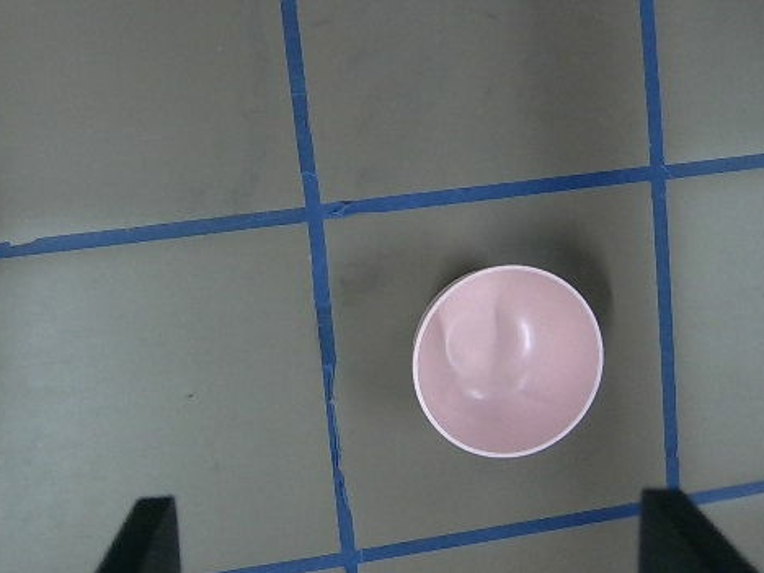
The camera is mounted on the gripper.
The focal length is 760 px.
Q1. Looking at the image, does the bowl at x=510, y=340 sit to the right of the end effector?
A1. Yes

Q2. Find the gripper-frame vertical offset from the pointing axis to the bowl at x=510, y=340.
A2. Down 4.8 cm

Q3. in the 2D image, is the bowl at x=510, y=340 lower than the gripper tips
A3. No

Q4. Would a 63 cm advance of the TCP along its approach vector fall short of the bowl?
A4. No

